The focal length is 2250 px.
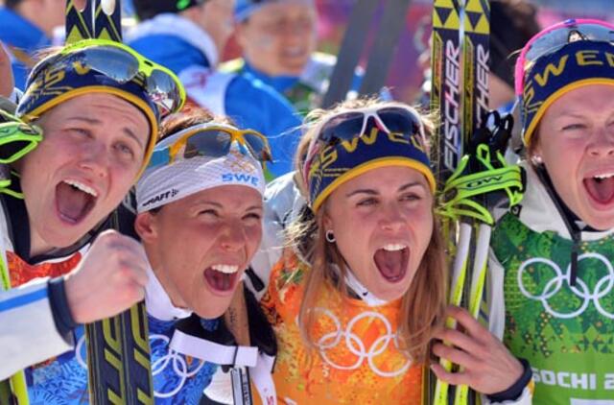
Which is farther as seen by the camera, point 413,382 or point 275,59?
point 275,59

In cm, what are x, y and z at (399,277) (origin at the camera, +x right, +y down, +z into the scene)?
(30, 25, 735)

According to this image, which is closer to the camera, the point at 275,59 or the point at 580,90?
the point at 580,90

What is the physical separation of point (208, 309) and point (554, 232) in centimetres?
133

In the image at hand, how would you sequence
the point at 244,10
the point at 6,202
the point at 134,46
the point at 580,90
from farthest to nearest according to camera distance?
the point at 244,10 → the point at 134,46 → the point at 580,90 → the point at 6,202

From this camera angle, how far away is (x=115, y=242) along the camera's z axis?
17.1 feet

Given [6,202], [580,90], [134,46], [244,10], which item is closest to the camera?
[6,202]

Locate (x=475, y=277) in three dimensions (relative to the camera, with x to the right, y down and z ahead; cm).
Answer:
(57, 26, 766)

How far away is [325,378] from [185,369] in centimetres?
52

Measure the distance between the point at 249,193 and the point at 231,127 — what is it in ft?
1.14

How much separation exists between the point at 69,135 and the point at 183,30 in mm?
5759

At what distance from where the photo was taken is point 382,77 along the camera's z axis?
37.8 feet

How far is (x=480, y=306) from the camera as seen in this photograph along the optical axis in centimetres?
771

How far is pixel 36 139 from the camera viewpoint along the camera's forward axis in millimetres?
6379

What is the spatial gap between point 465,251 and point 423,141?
1.33 feet

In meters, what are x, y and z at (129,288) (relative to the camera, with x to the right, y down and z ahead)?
(-0.41, 0.20, 5.18)

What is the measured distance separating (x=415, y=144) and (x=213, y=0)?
17.8 feet

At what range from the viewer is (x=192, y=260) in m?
7.22

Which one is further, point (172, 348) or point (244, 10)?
point (244, 10)

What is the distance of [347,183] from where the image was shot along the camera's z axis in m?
7.52

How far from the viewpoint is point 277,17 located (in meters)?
14.8

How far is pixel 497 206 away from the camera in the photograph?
25.6ft

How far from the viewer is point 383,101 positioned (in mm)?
8289
